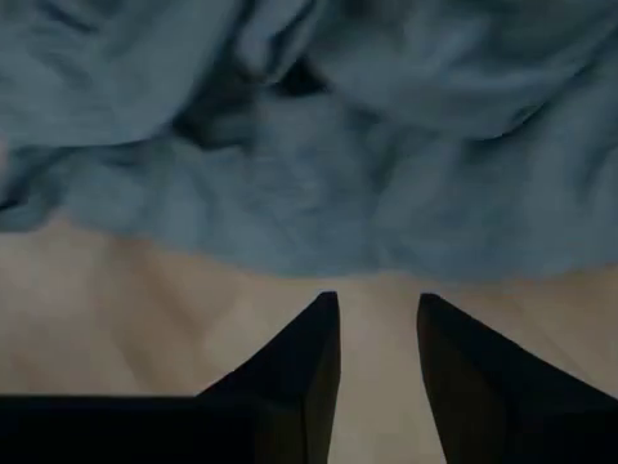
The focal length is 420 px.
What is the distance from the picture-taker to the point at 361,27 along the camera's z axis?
0.160 meters

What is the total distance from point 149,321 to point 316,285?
4.27 inches

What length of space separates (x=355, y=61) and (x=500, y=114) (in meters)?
0.058

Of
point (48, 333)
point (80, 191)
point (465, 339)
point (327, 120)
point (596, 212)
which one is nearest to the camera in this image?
point (465, 339)

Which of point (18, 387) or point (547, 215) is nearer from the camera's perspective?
point (547, 215)

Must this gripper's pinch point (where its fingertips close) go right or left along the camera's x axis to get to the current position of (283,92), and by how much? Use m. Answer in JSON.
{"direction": "left", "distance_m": 0.030}

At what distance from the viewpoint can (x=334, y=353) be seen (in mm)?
80

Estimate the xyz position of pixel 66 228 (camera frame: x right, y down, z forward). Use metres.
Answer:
(-0.148, -0.002, 0.268)

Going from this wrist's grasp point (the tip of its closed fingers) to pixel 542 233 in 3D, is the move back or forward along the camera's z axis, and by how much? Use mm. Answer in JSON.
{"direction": "forward", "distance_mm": 39}

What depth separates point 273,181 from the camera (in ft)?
0.618

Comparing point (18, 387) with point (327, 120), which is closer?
point (327, 120)

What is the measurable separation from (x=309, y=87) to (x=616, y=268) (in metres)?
0.136

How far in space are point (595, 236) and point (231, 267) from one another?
0.158 metres

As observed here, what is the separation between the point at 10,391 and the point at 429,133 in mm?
334

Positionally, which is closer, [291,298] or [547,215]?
[547,215]

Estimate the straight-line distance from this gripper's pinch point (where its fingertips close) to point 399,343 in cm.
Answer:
7.6

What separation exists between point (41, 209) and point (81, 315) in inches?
2.97

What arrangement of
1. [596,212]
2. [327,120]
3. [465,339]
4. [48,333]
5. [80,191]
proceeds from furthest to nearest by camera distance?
1. [48,333]
2. [80,191]
3. [327,120]
4. [596,212]
5. [465,339]

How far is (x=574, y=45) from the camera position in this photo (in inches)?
5.27

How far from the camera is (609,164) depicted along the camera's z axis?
13.6 cm

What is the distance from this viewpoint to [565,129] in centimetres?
14.1

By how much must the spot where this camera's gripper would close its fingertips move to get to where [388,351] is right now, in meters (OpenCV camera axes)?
(0.015, 0.032, 0.071)

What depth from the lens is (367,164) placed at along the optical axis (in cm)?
17.2

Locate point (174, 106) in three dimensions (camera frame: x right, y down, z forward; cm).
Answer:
(-5.4, -5.0, 17.3)

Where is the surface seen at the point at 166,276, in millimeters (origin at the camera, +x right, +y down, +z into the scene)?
(-77, 24, 234)

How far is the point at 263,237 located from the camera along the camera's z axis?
7.78 inches

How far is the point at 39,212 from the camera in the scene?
0.749 feet
